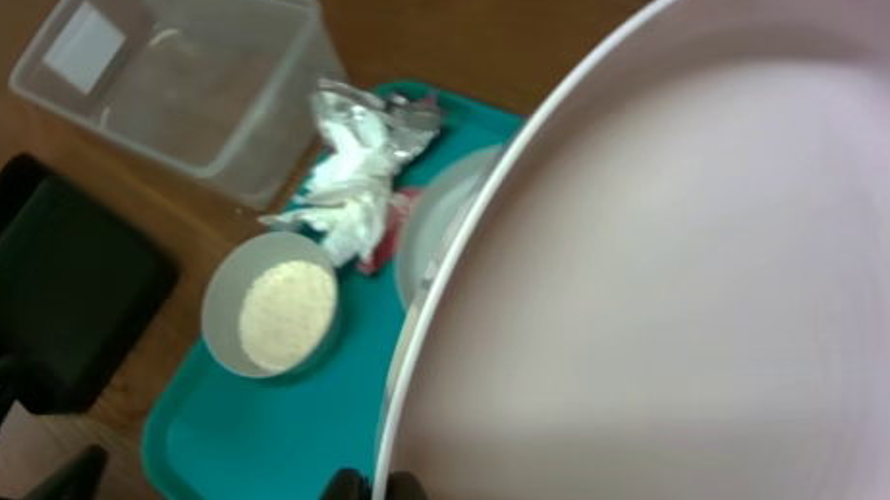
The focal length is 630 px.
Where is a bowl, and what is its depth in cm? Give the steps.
Pixel: (277, 248)
Endpoints: (270, 232), (270, 375)
Span in pixels = 375 - 232 = 143 px
True span ~ 11.7 cm
Depth = focal length * true span / span in pixels = 630 * 11.7 / 143 = 51.5 cm
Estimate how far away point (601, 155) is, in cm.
11.2
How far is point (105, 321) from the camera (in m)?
0.61
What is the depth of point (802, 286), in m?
0.14
